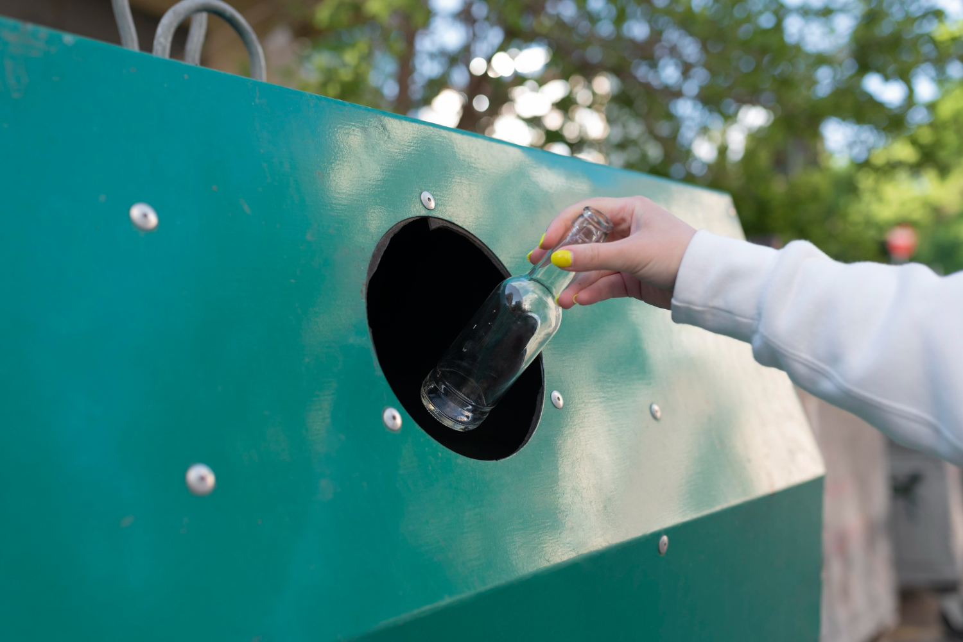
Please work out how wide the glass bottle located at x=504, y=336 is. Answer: 1.9 inches
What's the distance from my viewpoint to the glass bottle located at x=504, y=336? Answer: 25.0 inches
